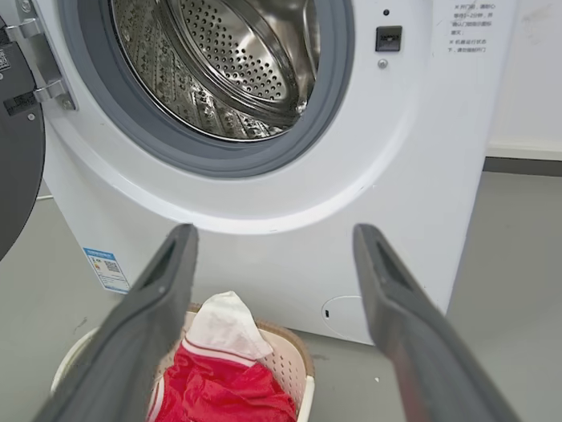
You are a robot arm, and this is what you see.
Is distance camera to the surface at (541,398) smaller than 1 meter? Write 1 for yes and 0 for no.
1
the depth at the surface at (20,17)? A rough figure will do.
~0.46 meters
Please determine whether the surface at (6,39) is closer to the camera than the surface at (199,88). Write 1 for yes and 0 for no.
1
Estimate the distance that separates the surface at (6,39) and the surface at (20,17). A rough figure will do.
~0.04 meters
